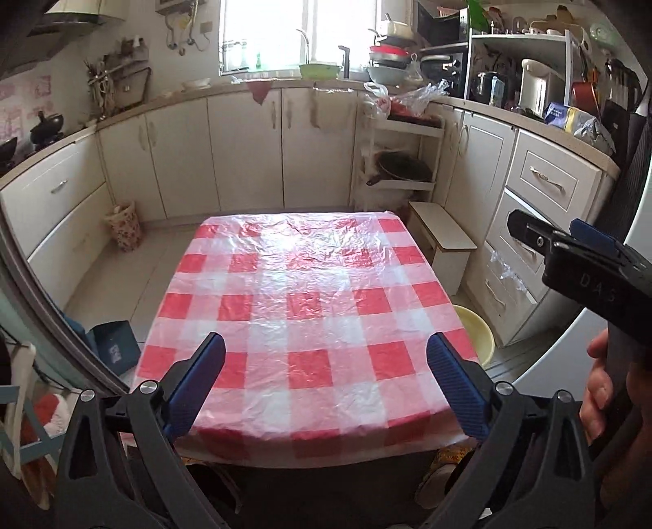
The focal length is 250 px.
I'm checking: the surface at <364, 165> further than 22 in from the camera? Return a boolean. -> True
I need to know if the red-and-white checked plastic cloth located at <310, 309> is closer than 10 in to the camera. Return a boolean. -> False
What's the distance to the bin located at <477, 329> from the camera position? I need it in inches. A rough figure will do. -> Approx. 23 in.
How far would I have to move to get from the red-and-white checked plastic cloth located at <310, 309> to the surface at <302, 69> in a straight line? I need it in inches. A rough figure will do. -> Approx. 48 in.
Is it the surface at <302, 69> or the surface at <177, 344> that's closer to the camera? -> The surface at <177, 344>.
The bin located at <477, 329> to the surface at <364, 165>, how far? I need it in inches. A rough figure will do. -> Approx. 35 in.
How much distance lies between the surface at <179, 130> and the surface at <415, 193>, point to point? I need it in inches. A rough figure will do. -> Approx. 49 in.
